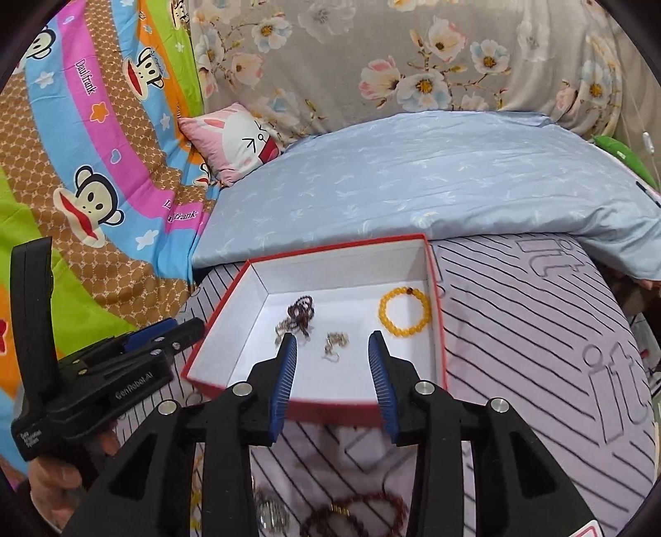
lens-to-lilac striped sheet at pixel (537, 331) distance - 192 millimetres.
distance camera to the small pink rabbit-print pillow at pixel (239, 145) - 835 millimetres.
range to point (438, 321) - 180 millimetres.
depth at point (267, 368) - 93 millimetres.
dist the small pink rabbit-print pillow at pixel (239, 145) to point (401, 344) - 924 millimetres.
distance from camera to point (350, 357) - 249 millimetres.
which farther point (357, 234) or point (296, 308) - Point (357, 234).
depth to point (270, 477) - 171 millimetres.
